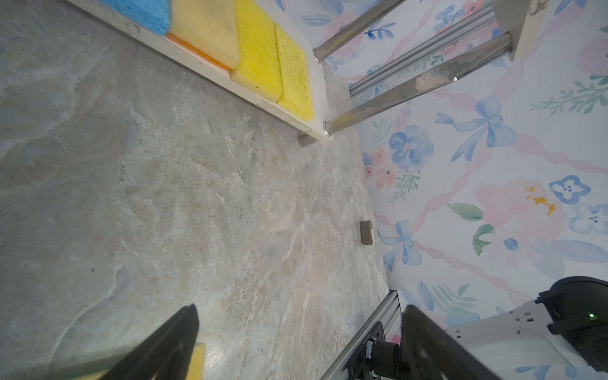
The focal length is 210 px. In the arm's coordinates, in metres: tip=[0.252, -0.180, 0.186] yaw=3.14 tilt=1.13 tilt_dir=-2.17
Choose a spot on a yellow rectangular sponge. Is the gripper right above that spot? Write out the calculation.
Yellow rectangular sponge: at (203, 20)
Spot straight below the gripper: (150, 303)
Gap right in the picture: about -0.037 m, ignoring height (the point only appears right of the landing spot because of the viewpoint)
Gap up in the picture: about 0.237 m
Picture right, in the arm's axes = (cos(yaw), sin(yaw)) = (cos(3.14), sin(3.14)) = (-1.000, 0.002)
Picture up, in the arm's axes = (-sin(yaw), cos(yaw)) = (-0.002, -1.000)
Move = gap right * picture right + gap up * picture up = -0.037 * (-1.000, 0.002) + 0.237 * (-0.002, -1.000) = (0.037, -0.237) m
New position = tip + move = (0.252, -0.180) + (0.037, -0.237) = (0.289, -0.417) m
Distance to move = sqrt(0.037^2 + (-0.237)^2) = 0.240 m
Lined up (within 0.02 m)? 0.240 >= 0.02, so no
